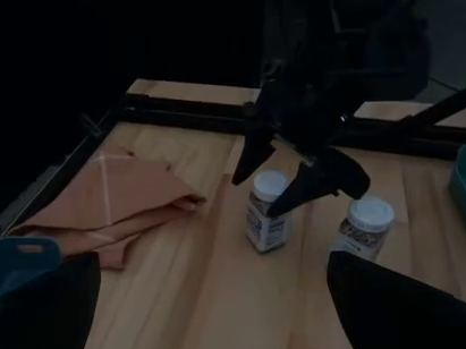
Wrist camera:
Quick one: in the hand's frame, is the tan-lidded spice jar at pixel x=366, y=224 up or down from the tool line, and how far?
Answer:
down 9.1 cm
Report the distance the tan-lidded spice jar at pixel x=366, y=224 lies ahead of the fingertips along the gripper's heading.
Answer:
25.4 cm
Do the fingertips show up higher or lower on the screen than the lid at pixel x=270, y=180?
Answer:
lower
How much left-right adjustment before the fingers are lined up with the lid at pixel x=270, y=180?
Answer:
right 9.1 cm
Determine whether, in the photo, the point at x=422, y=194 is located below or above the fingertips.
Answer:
above
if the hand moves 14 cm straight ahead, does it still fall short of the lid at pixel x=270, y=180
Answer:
yep
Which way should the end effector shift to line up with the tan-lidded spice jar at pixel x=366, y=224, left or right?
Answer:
right
